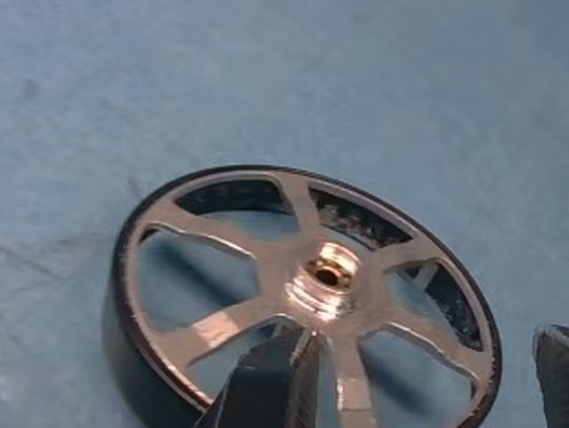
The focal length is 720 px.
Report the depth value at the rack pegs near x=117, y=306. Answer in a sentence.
I can't find the rack pegs in this picture.
Along the viewing direction, how far away is the surface at x=29, y=398? Tell me briefly.
14.3 centimetres from the camera.
How far from the camera would you say the surface at x=4, y=213 is? Answer in a sentence.
I'd say 16.5 centimetres.
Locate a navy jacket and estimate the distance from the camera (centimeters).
I can't answer that: there isn't a navy jacket in the photo.
Find the spoked rotor. Give the pixel, then the depth in centimeters.
x=303, y=312, 13.9 centimetres
